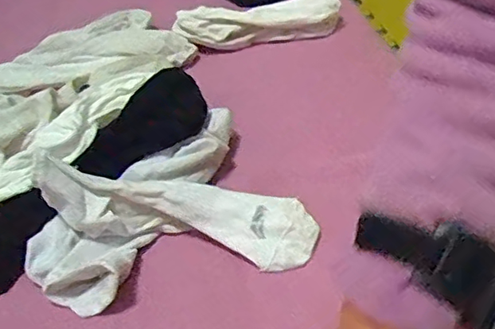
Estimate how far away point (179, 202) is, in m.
0.441
